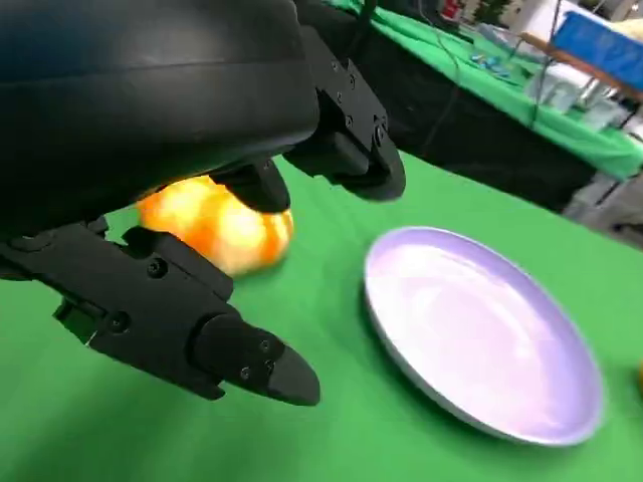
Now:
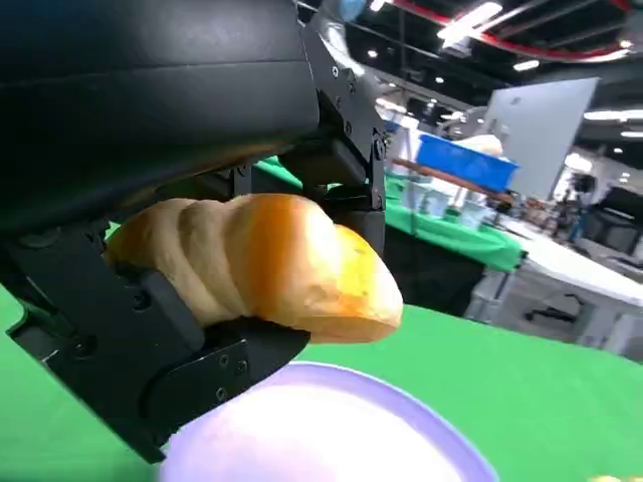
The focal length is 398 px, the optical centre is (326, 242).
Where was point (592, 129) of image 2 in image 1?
out of view
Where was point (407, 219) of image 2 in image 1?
[528, 110]
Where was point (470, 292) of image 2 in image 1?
[571, 195]
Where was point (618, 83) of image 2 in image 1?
out of view
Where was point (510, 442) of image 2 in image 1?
[588, 321]
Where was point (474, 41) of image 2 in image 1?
out of view
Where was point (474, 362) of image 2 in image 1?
[569, 257]
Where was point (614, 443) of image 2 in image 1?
out of view
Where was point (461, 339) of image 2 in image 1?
[560, 236]
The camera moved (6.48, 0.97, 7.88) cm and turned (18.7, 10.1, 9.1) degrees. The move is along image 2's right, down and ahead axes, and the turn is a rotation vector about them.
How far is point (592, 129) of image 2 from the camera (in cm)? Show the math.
In image 1: out of view, so can't triangulate
Depth ≈ 501.3 cm
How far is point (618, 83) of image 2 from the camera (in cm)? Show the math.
In image 1: out of view, so can't triangulate
Depth ≈ 471.7 cm
